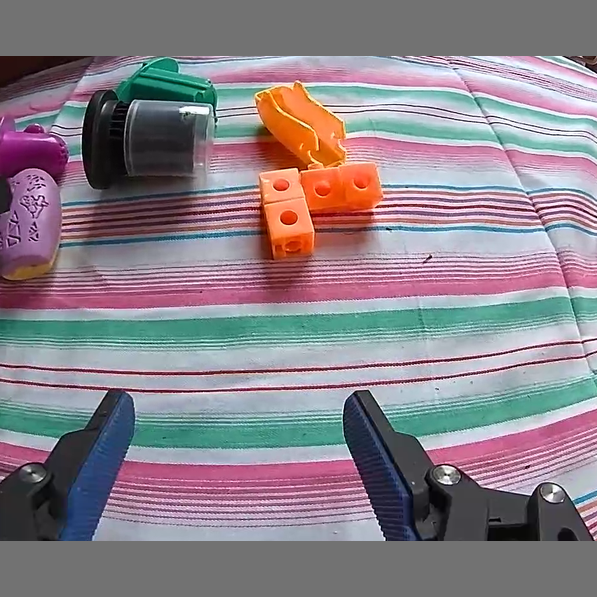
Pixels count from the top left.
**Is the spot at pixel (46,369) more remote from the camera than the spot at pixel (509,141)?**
no

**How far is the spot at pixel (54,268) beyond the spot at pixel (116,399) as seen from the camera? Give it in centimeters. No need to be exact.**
7

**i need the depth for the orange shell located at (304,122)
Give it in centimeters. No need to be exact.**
20

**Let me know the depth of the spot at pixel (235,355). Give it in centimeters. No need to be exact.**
16

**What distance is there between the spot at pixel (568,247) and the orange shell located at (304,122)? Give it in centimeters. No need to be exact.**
17

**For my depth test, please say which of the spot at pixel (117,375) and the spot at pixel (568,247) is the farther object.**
spot at pixel (568,247)

